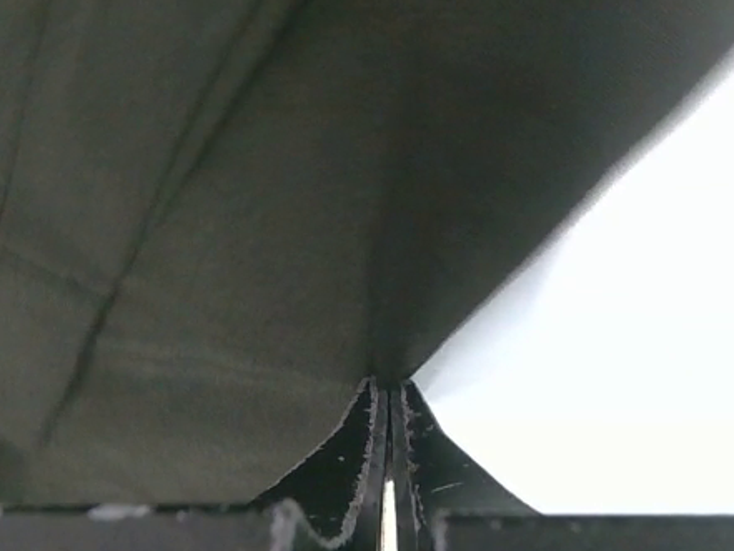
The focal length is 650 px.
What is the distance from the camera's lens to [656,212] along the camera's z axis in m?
0.128

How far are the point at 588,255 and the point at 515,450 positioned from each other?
2.24 inches

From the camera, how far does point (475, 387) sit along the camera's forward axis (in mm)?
157

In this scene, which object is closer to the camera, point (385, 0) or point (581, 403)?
point (385, 0)

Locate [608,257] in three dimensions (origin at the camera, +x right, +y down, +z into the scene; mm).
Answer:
(50, -4, 135)

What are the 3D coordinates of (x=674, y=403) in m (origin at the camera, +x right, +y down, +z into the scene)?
(0.071, 0.029, 0.147)

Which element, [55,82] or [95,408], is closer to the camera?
[55,82]

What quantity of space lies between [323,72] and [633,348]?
0.290 feet

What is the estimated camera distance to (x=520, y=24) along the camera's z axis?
0.119 m

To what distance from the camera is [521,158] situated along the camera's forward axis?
130 millimetres

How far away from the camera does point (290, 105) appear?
13.7 centimetres

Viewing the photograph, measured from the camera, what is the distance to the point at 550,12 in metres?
0.117

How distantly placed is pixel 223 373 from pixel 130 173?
0.055m

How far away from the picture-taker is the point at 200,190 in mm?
152

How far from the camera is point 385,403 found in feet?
0.418

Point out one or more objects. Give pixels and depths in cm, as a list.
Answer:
- dark cloth [192, 167]: 15.0 cm

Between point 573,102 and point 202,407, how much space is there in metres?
0.123

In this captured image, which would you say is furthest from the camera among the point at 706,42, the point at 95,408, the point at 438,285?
the point at 95,408
